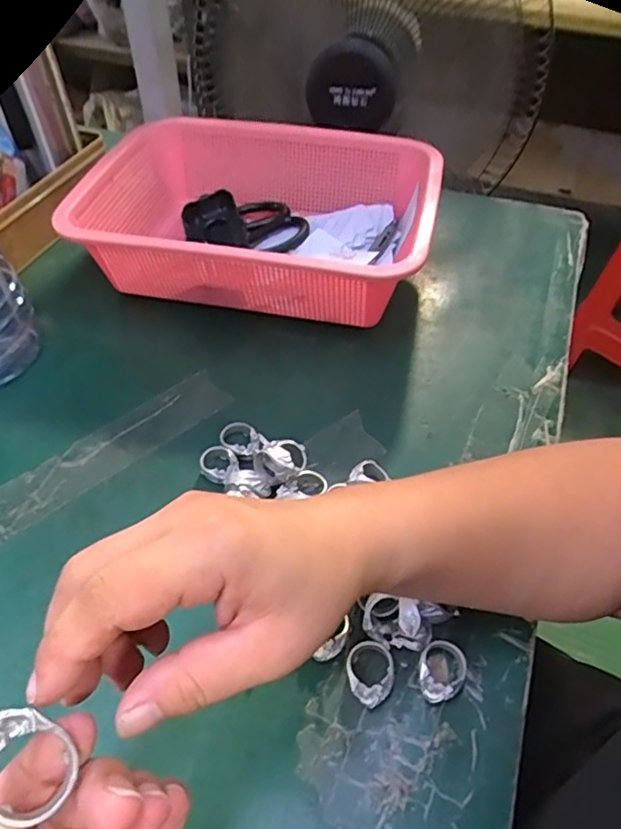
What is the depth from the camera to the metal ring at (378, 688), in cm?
30.1
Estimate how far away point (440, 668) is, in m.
0.294
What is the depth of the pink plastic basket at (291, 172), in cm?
52.2
